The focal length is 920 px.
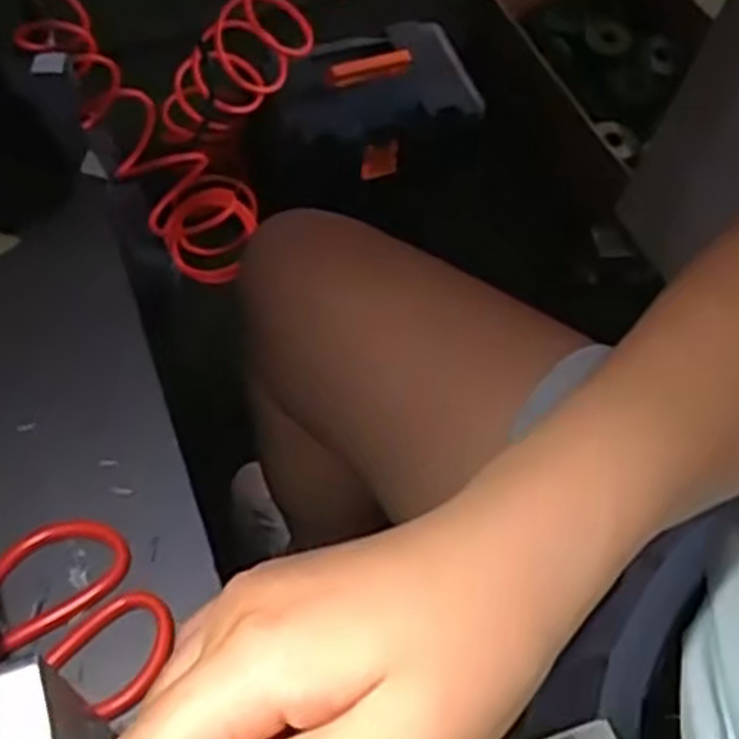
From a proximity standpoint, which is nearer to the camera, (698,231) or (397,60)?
(698,231)

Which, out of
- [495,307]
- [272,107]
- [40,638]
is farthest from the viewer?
[272,107]

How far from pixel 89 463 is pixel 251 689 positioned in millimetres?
219

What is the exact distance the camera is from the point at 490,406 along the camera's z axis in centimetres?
57.9

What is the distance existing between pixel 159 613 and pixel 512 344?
283mm

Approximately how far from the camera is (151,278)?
104.8cm

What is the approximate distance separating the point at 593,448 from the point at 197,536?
19.0 centimetres

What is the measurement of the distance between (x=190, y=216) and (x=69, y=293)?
0.714 metres

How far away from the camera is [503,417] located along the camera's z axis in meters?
0.579

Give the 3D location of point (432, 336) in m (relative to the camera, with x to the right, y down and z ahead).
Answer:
(0.038, -0.021, 0.575)

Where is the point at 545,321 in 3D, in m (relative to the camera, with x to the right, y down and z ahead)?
(0.108, -0.031, 0.587)

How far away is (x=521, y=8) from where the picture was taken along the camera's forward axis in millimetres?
1472

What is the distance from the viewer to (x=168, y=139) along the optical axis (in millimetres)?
1241

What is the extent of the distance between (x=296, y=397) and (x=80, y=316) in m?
0.217

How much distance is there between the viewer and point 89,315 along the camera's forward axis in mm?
440

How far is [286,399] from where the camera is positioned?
642 millimetres

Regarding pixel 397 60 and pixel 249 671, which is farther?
pixel 397 60

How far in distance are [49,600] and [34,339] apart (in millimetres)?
127

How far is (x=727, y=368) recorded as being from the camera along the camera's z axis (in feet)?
0.974

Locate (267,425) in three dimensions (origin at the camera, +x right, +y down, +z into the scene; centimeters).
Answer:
(-7.6, 4.1, 69.2)

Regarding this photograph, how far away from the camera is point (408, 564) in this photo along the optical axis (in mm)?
241

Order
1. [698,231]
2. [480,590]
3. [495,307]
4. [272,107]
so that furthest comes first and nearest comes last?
[272,107]
[698,231]
[495,307]
[480,590]
